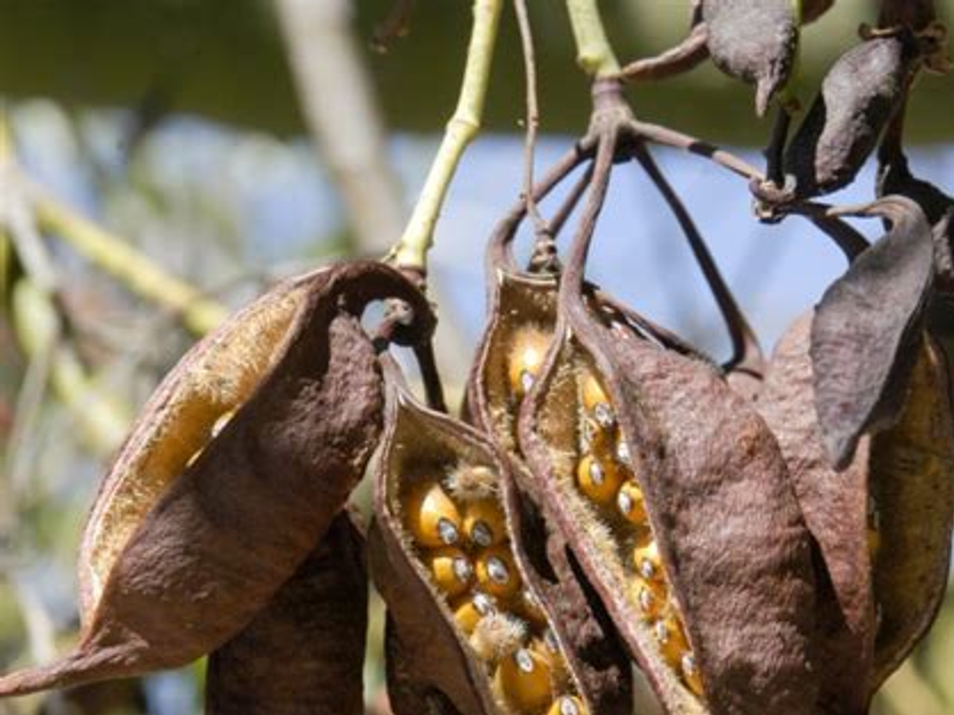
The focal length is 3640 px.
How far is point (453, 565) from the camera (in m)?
0.468
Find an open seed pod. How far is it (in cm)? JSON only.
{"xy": [685, 542], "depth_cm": 45.0}
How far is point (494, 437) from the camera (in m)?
0.474
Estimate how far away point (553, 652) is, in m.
0.470
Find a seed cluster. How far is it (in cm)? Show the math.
Position in the image: (631, 526)
Endpoints: (580, 375), (697, 695)
Size in the image = √((697 − 580)² + (695 − 375)²) = 341 px
True size ≈ 4.4 cm
Depth = focal length × true size ÷ size in the image = 3640 × 4.4 ÷ 341 = 47.0 cm
